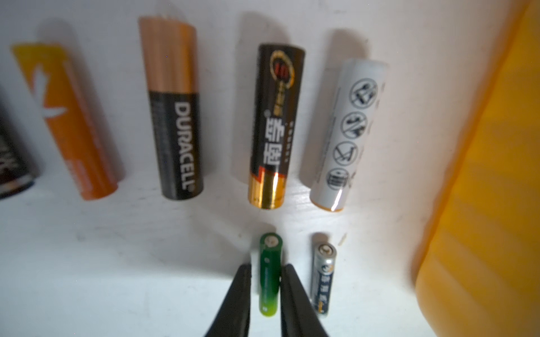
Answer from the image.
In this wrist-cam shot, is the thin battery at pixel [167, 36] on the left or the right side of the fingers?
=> left
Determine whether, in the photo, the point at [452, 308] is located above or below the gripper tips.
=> below
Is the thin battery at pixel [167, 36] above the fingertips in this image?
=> yes
